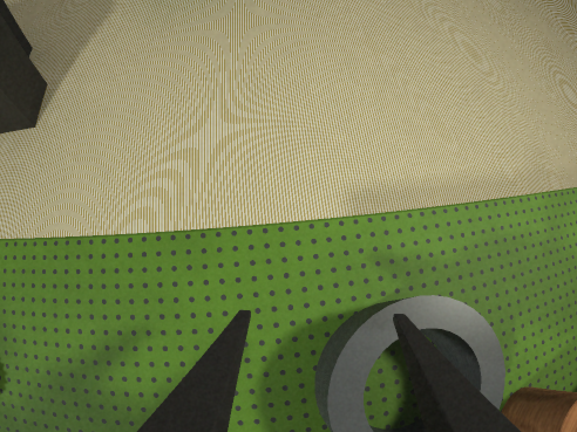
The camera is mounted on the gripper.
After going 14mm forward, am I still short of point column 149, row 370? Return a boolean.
true
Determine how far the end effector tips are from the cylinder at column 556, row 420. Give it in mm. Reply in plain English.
About 185mm.
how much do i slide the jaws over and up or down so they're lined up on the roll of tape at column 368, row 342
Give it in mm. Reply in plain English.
About 26mm to the right and 37mm down.
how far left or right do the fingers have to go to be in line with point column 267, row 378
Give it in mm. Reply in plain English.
About 33mm to the left, I think.
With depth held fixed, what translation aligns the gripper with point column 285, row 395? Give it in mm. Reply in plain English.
Go 22mm to the left and 93mm down.
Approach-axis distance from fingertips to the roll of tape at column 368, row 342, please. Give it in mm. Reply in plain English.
Approximately 25mm.
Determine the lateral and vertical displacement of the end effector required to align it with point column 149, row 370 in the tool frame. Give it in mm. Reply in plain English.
112mm to the left and 77mm down to line up with point column 149, row 370.
